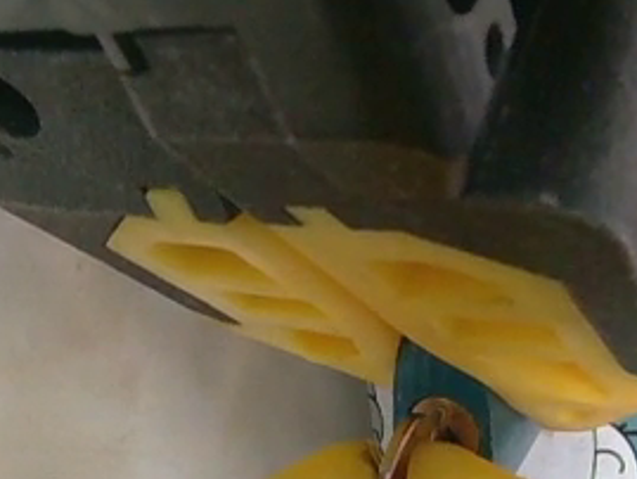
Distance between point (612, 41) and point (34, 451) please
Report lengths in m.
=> 0.113 metres
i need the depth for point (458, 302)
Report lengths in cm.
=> 7.1 centimetres
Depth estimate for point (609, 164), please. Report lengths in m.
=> 0.053 metres
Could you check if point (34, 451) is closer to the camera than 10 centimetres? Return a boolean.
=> false
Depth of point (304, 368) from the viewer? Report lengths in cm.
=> 17.3 centimetres
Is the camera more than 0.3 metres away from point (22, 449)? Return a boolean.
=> false
